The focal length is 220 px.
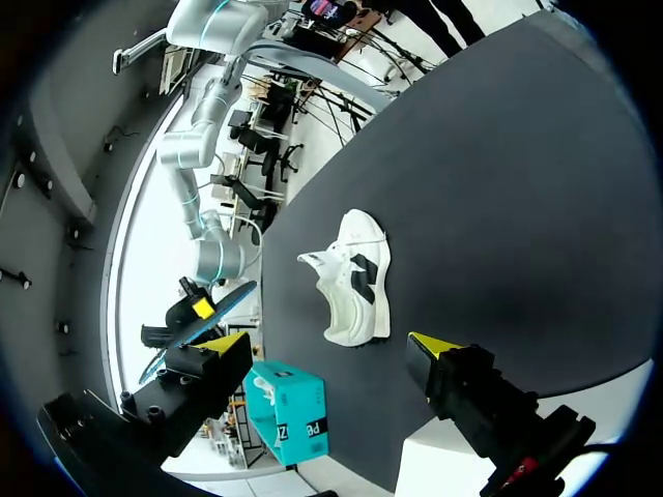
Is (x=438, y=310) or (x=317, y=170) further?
(x=317, y=170)

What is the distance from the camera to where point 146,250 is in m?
2.480

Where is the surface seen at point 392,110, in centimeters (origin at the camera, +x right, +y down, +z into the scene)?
(16.2, -37.2, 46.1)

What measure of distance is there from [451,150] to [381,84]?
195.8 centimetres

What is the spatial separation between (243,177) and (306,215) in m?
3.345

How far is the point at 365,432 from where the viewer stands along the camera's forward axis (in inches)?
15.58

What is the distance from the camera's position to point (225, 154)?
357.3 centimetres

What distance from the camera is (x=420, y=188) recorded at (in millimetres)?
386

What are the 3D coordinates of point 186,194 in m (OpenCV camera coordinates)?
(-0.445, -0.187, 0.561)

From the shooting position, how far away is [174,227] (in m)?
2.819

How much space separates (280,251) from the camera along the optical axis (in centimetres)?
97.2

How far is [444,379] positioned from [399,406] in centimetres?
39.6

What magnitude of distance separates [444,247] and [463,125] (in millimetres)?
238

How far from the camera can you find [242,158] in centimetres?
335.2

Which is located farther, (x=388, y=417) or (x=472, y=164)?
(x=388, y=417)

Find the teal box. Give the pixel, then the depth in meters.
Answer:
(285, 409), 0.474 meters

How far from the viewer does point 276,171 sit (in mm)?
3878

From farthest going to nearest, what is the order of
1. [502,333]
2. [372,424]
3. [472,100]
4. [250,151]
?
1. [250,151]
2. [372,424]
3. [472,100]
4. [502,333]
